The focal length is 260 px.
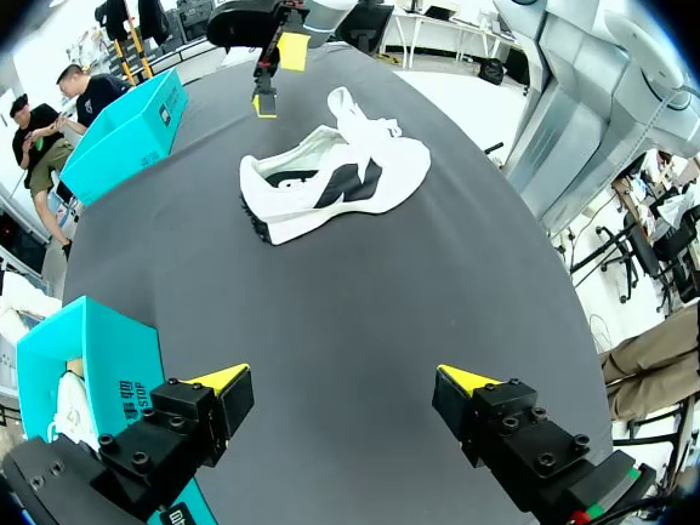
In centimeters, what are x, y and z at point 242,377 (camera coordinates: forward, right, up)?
(8.9, -4.3, -4.6)

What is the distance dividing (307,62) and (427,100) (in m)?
0.452

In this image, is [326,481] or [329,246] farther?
[329,246]

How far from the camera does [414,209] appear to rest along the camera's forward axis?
377 mm

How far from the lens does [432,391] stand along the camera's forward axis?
0.860 feet

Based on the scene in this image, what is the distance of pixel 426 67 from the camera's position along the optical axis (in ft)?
7.947

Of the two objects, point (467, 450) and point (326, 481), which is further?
point (326, 481)

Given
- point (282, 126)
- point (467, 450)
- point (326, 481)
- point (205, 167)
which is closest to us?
point (467, 450)

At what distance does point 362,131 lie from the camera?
11.31 inches

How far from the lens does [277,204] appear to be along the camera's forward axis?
288 millimetres

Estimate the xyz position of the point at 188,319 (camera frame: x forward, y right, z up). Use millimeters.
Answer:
(289, -217, -75)

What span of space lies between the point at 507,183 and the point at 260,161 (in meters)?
0.445

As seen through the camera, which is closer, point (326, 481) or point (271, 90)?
point (326, 481)

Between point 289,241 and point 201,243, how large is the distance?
140 mm

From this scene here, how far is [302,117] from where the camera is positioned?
0.490 metres

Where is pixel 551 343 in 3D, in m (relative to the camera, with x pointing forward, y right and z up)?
(0.285, 0.306, -0.119)

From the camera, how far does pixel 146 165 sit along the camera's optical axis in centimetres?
42.2

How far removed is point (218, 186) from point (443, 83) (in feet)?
9.437

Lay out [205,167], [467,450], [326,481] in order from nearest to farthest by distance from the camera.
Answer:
1. [467,450]
2. [326,481]
3. [205,167]

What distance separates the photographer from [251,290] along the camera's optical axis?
1.023 ft

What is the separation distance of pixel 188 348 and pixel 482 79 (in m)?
3.972

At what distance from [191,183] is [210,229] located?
5.41 inches

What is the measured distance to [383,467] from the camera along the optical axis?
220mm
